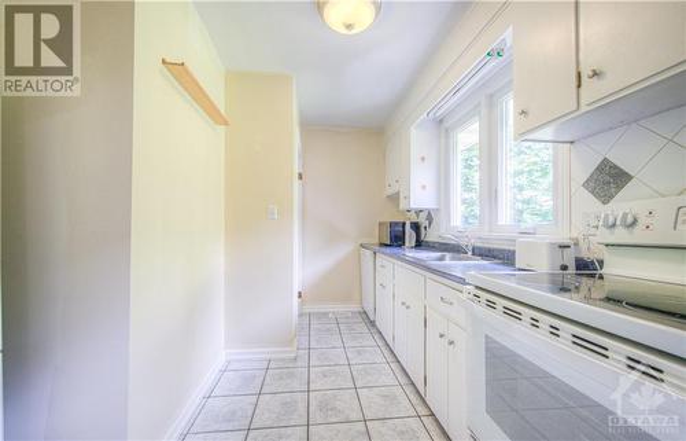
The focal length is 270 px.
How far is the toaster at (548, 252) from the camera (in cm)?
125.5
